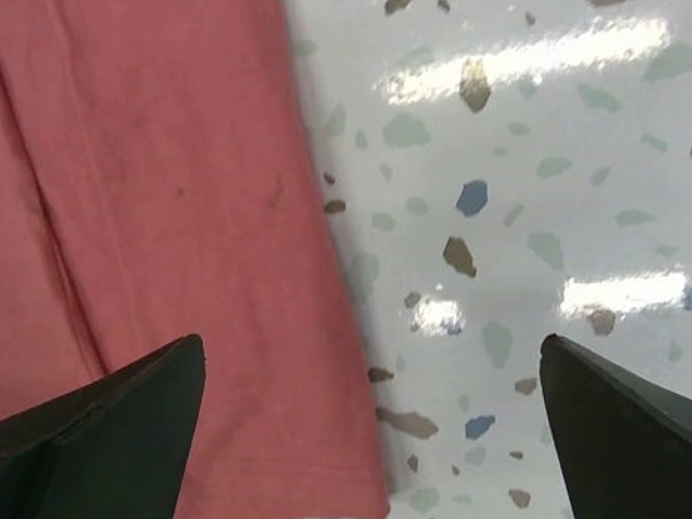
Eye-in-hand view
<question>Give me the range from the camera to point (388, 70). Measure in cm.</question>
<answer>24.5</answer>
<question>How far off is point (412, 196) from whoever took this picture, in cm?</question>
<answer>25.2</answer>
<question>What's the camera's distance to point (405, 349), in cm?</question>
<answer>26.4</answer>
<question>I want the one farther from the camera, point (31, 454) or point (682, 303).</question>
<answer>point (682, 303)</answer>
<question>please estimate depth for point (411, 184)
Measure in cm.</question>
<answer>25.1</answer>
